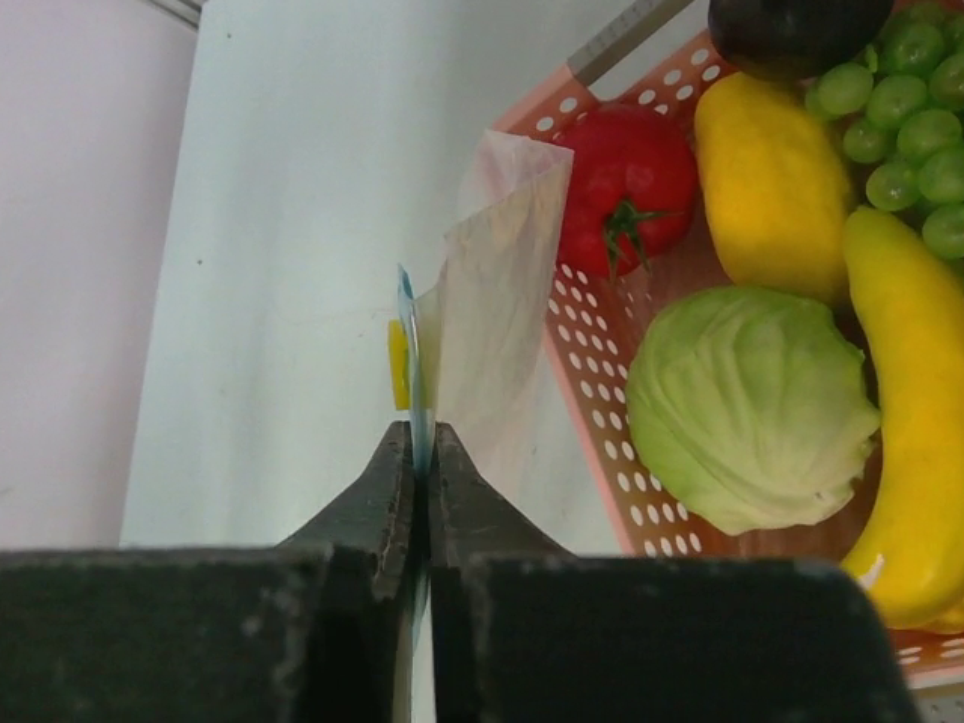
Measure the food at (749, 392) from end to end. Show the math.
Actual span ≈ 9.3 cm
Opposite edges: (735, 286), (769, 529)
Span in the image = √((769 - 735)² + (529 - 286)²) = 245 px
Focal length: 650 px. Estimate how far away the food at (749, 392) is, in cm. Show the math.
Distance = focal length × actual span / span in the image = 650 × 9.3 / 245 = 24.7 cm
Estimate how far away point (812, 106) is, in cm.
26.3
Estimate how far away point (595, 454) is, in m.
0.273
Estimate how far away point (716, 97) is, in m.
0.296
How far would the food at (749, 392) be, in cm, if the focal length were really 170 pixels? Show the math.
Distance = focal length × actual span / span in the image = 170 × 9.3 / 245 = 6.5 cm
